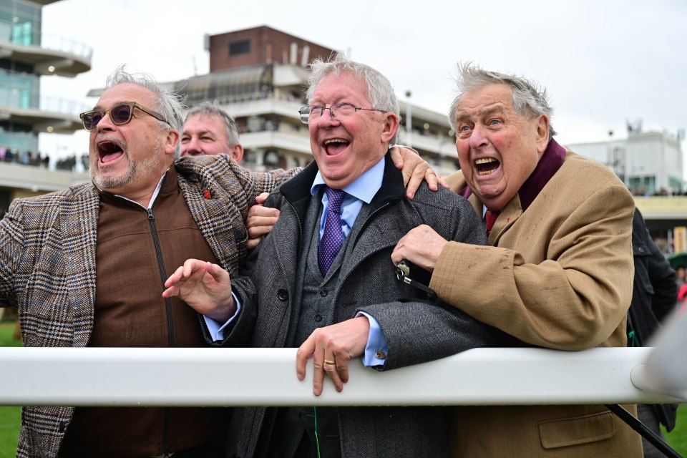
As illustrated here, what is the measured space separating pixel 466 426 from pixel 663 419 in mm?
1892

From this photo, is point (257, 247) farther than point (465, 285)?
Yes

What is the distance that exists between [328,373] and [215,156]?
1767 millimetres

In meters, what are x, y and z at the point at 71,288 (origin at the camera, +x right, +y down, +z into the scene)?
(-1.07, 0.23, 2.54)

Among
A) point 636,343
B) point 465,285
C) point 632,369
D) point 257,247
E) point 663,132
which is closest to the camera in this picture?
point 632,369

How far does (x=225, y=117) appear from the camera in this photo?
5.38 m

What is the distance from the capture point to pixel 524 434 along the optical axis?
2189mm

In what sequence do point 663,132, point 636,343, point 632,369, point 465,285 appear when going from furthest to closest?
point 663,132
point 636,343
point 465,285
point 632,369

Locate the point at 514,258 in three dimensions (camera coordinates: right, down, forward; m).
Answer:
(0.56, 0.10, 2.11)

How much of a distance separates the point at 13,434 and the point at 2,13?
4150 cm

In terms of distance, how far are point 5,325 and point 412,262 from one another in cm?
2174

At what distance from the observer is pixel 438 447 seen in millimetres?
2350

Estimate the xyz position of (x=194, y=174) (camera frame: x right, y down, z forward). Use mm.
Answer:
(-714, -262, 3096)

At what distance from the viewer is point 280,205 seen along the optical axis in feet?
9.94

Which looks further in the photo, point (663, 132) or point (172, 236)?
point (663, 132)

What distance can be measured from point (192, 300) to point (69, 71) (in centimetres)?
4680

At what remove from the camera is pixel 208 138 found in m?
5.24

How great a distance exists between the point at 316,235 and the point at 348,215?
15cm

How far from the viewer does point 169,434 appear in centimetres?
257

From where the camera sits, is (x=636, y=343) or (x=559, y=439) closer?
(x=559, y=439)

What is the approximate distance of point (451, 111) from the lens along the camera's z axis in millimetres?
2814

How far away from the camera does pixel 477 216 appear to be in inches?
103

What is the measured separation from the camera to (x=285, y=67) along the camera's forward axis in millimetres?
50719
